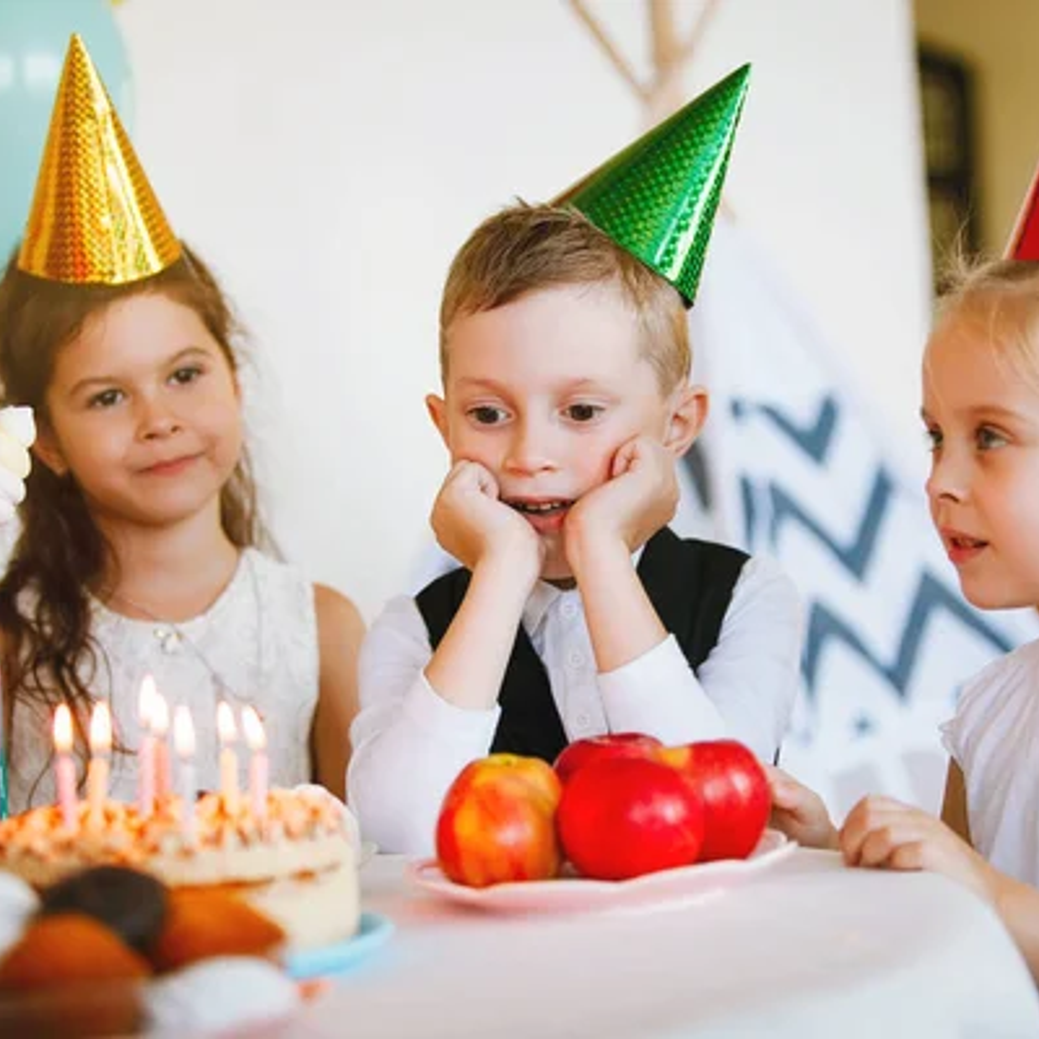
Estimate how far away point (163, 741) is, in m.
0.983
